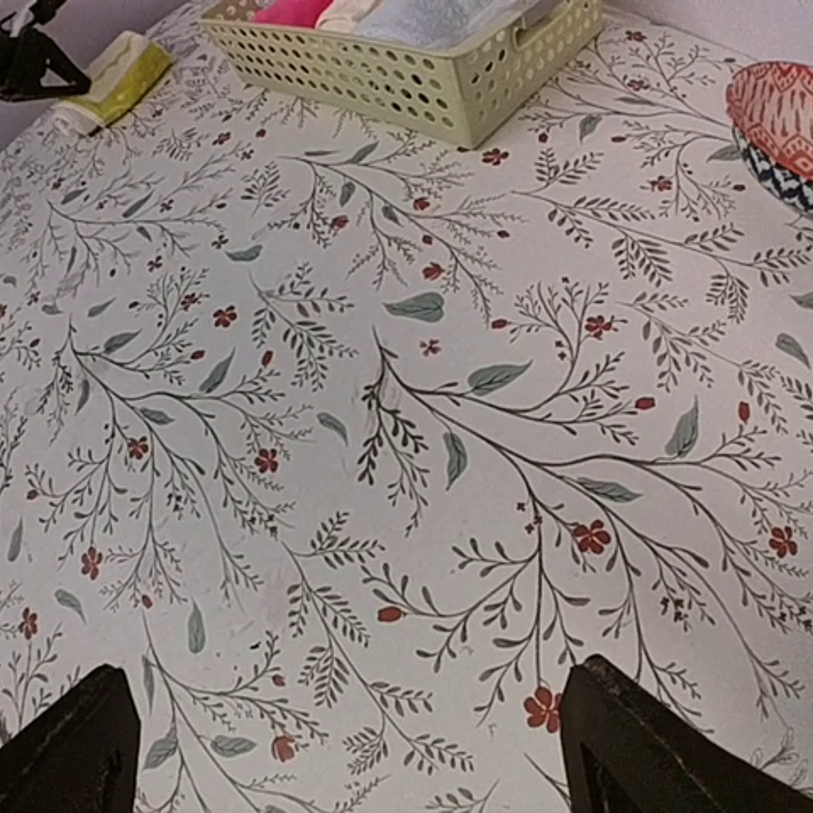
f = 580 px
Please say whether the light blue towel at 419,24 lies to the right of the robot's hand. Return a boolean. True
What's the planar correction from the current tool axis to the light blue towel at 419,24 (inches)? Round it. Right 2 in / up 7 in
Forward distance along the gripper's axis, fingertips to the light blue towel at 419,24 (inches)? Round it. Around 14 in
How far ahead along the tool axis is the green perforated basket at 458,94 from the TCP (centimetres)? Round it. Around 29 cm
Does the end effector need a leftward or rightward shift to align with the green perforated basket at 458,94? Right
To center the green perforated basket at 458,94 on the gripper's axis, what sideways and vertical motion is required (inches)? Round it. Right 3 in / up 5 in
